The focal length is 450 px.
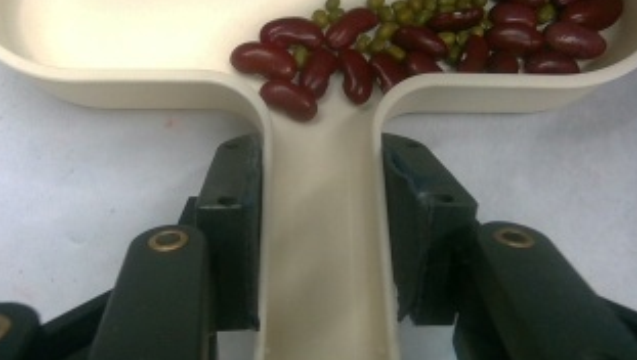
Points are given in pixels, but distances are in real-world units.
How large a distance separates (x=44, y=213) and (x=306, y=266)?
0.067 meters

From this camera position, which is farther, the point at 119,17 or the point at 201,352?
the point at 119,17

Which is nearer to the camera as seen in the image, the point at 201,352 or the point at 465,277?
the point at 201,352

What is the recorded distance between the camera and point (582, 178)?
0.118 metres

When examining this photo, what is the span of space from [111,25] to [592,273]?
0.454 feet

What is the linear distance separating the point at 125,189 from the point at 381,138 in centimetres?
6.4

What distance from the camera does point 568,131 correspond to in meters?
0.122

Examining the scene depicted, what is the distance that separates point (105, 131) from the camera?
0.375ft

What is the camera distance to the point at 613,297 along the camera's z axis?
108mm

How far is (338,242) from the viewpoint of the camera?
0.100 m

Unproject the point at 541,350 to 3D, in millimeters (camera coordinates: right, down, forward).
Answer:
(25, 19, 49)

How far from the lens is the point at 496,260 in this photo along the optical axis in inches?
2.56

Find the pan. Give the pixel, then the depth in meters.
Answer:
(115,17), 0.119 meters

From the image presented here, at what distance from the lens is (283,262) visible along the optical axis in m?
0.098

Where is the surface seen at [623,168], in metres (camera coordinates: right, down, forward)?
(0.079, -0.003, 0.119)

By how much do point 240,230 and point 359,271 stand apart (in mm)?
37

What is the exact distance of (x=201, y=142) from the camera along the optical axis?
4.46 inches

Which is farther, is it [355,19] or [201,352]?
[355,19]
